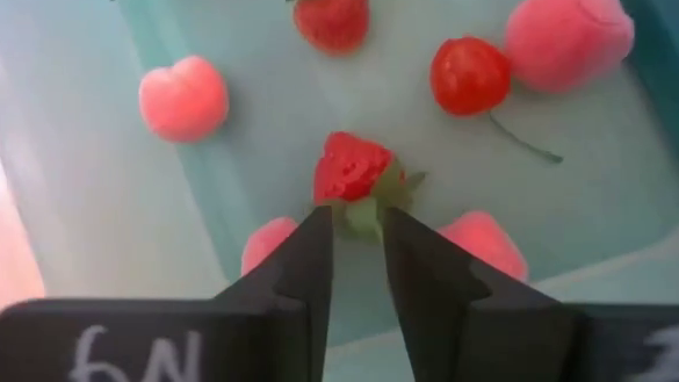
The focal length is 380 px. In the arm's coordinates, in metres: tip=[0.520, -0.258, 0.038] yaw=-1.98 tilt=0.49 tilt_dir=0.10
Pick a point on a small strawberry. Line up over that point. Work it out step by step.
Small strawberry: at (348, 170)
Spot straight below the gripper: (360, 233)
Offset right in the picture ≈ -0.003 m
Offset up in the picture ≈ 0.020 m
Picture right, in the arm's axes = (cos(yaw), sin(yaw)) = (cos(-1.98), sin(-1.98)) = (-0.398, -0.917)
Picture up, in the arm's axes = (-sin(yaw), cos(yaw)) = (0.917, -0.398)
Move = offset right * picture right + offset up * picture up = -0.003 * (-0.398, -0.917) + 0.020 * (0.917, -0.398) = (0.020, -0.005) m
Goal = tip + move = (0.520, -0.258) + (0.020, -0.005) = (0.540, -0.263) m
Distance to move = sqrt(0.020^2 + (-0.005)^2) = 0.021 m
Lined up before moving (within 0.02 m)? 0.021 >= 0.02, so no
